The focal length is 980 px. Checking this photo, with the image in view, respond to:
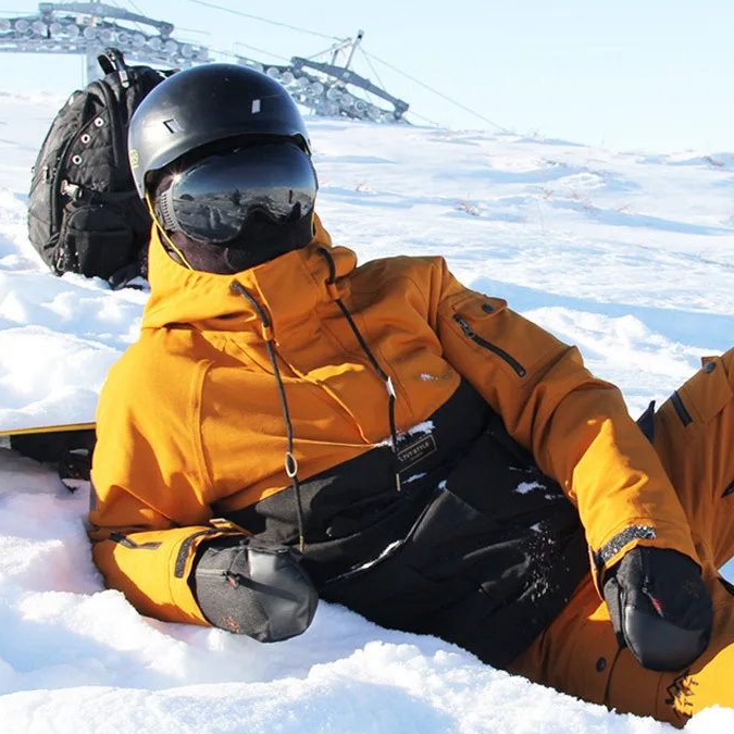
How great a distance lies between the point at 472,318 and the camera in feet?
7.55

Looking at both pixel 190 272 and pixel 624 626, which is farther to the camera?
pixel 190 272

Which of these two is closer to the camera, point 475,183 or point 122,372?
point 122,372

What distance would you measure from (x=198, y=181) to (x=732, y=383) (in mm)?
1292

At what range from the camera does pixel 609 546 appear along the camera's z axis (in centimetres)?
190

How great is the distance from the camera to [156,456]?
207 cm

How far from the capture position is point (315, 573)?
2.14 meters

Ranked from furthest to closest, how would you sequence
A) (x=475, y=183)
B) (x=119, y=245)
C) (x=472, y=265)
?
(x=475, y=183) → (x=472, y=265) → (x=119, y=245)

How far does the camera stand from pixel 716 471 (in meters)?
2.24

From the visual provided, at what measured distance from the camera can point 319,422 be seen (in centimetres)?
209

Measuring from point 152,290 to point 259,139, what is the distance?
432 mm

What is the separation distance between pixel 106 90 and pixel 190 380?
2.86 metres

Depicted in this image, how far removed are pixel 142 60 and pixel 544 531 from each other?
23244 mm

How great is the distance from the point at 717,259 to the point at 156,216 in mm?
5106

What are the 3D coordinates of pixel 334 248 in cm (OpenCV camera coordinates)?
(-8, -28, 234)

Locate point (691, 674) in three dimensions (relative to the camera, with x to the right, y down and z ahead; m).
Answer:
(0.61, 0.58, 1.84)

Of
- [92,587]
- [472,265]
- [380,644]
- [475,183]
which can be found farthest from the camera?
[475,183]

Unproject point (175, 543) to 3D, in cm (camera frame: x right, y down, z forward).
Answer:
(-39, 36, 198)

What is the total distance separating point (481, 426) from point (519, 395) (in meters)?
0.11

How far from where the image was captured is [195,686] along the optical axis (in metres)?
1.57

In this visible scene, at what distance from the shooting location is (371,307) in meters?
2.23

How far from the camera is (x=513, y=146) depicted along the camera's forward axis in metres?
13.8

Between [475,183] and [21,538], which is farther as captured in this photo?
[475,183]
